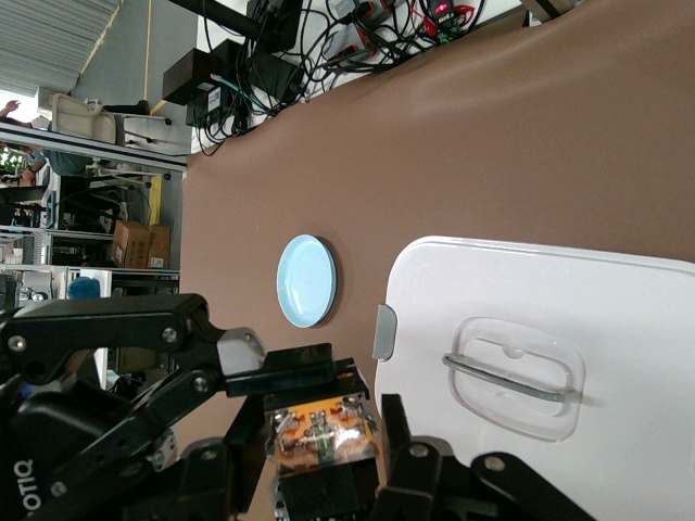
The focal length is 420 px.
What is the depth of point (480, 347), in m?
0.40
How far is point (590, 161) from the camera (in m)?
0.48
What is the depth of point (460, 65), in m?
0.61
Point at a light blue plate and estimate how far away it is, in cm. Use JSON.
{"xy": [307, 281], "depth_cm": 81.8}
